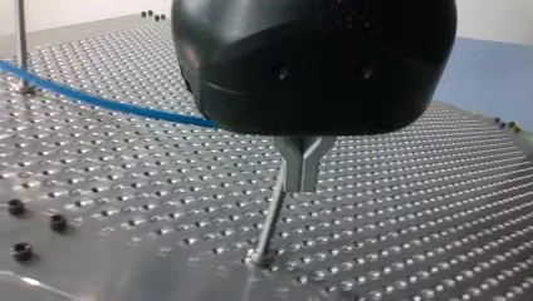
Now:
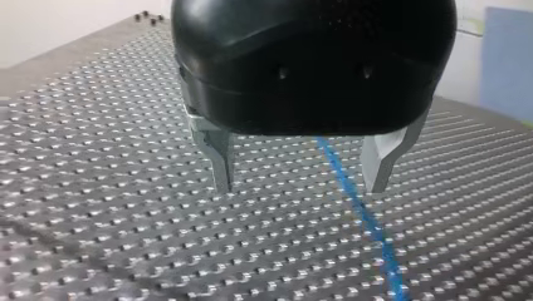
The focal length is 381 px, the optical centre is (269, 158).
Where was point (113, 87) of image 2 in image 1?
[130, 48]
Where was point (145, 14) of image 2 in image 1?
[150, 12]
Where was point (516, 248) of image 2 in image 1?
[439, 164]
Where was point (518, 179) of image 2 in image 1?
[448, 135]
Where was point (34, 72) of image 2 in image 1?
[66, 33]
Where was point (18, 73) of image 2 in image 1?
[53, 32]
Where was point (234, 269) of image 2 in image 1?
[230, 144]
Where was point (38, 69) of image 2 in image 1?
[68, 32]
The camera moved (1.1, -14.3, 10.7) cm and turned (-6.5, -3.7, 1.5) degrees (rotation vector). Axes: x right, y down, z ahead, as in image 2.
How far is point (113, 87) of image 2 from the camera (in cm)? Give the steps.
In image 1: (130, 48)
Lens distortion: small
Without the rotation = (130, 48) rotated by (6.5, 3.7, -1.5) degrees = (149, 6)
Parallax in y = 6 - 87 = -81 px
Pixels from centre = 6 - 158 = -152 px
Depth = (focal length * move down - pixels from centre * move ahead) / parallax = (381 * (-14.3) - (-152) * 10.7) / (-81) = (-5448.3 - (-1626.4)) / (-81) = -3821.9 / (-81) = 47.2 cm
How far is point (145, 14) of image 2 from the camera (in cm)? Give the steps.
In image 1: (150, 12)
Lens distortion: small
Without the rotation = (150, 12) rotated by (6.5, 3.7, -1.5) degrees = (167, -34)
Parallax in y = -34 - 14 = -48 px
Pixels from centre = -34 - 158 = -192 px
Depth = (focal length * move down - pixels from centre * move ahead) / parallax = (381 * (-14.3) - (-192) * 10.7) / (-48) = (-5448.3 - (-2054.4)) / (-48) = -3393.9 / (-48) = 70.7 cm
